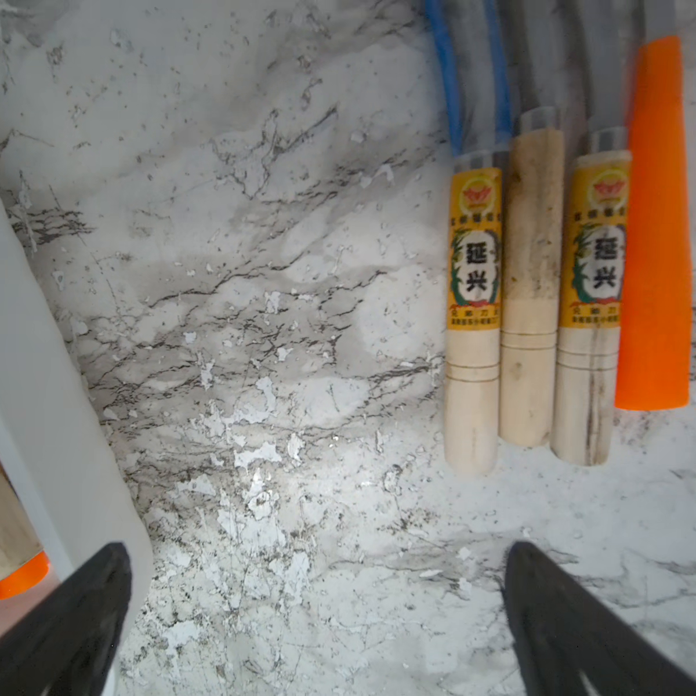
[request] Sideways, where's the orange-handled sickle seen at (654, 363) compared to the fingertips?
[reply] right by 15.1 centimeters
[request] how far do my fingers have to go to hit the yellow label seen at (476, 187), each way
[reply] right by 6.9 centimeters, up by 7.0 centimeters and forward by 11.2 centimeters
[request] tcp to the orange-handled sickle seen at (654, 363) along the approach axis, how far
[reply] 8.8 centimeters
